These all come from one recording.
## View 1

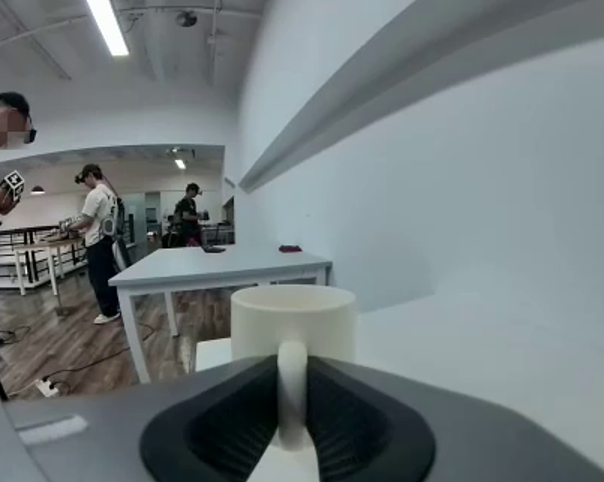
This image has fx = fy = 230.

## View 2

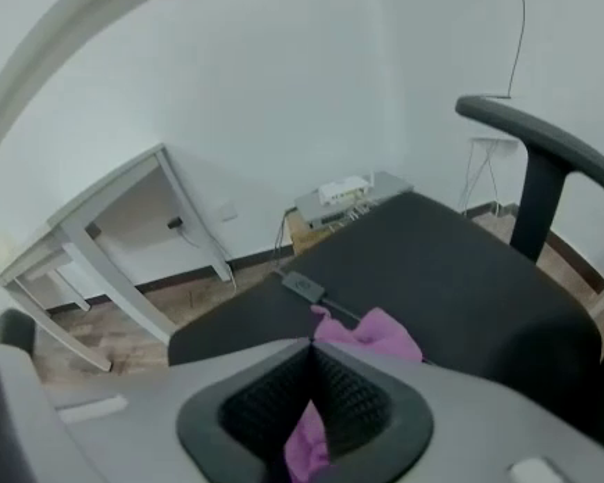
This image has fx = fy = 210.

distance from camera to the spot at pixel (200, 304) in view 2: 3 feet
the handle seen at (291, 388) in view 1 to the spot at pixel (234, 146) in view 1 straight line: 12 feet
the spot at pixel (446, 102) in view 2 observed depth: 2 feet
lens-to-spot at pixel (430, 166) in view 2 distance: 3 feet
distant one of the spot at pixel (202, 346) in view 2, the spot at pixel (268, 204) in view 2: The spot at pixel (268, 204) in view 2
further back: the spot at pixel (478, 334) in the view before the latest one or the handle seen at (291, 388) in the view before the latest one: The spot at pixel (478, 334) in the view before the latest one
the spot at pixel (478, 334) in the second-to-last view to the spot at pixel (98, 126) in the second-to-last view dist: 15 feet
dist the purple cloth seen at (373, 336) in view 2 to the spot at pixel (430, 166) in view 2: 3 feet
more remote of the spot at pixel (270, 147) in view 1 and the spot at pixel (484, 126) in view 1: The spot at pixel (270, 147) in view 1
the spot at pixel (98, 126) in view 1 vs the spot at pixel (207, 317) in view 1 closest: The spot at pixel (207, 317) in view 1
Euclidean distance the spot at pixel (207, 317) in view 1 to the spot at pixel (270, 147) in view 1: 5 feet
